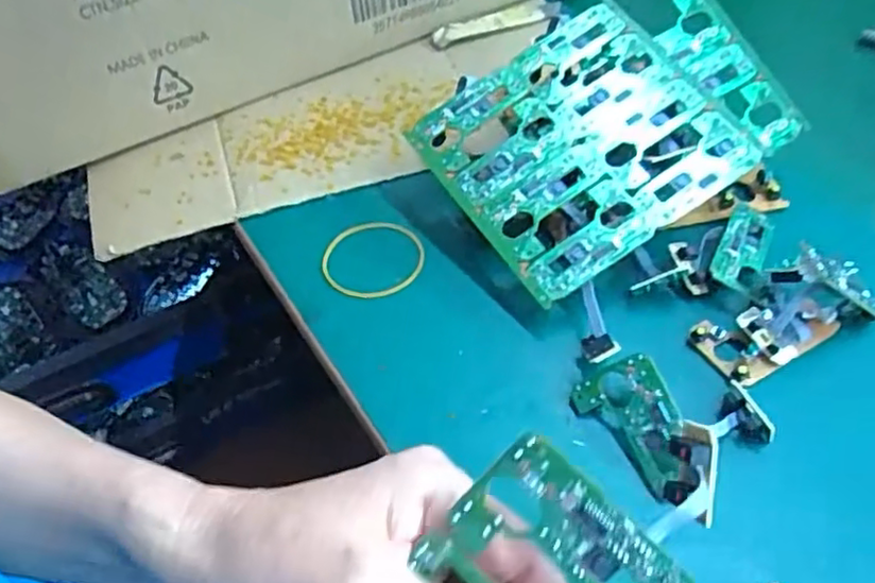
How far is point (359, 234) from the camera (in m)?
0.398
